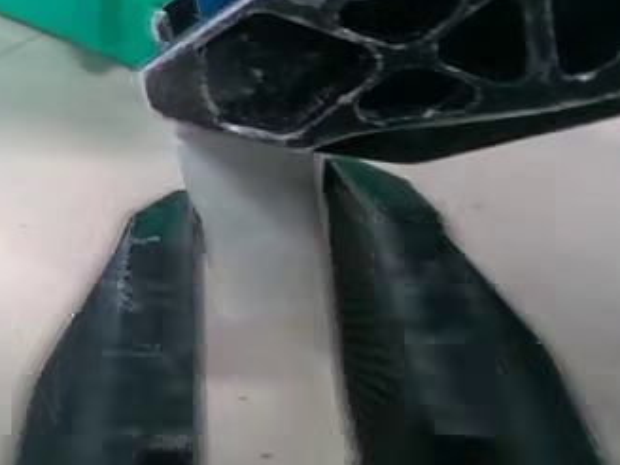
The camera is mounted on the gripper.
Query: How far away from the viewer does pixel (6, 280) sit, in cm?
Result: Depth: 14.7cm.
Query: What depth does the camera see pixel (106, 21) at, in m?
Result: Estimated at 0.205m.
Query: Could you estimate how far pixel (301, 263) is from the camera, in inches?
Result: I'd say 3.9in.
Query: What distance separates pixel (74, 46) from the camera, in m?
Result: Maybe 0.228m.
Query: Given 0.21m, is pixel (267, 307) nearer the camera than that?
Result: Yes.
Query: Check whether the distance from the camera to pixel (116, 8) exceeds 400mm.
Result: No.
